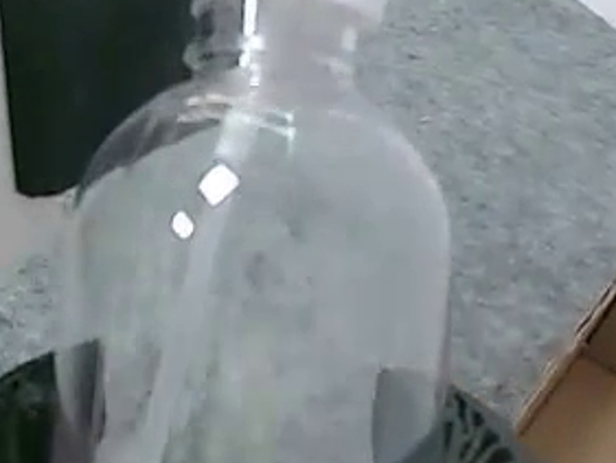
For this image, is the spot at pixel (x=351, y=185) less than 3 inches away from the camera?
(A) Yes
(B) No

(B)

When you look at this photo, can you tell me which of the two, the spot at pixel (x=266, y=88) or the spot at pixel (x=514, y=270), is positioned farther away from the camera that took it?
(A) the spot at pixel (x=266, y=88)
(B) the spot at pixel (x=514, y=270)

(B)

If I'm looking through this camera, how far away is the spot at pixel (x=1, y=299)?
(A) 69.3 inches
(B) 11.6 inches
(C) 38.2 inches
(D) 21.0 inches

(B)

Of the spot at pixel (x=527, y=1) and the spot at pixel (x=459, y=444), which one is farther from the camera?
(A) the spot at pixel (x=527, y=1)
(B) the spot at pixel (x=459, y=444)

(A)

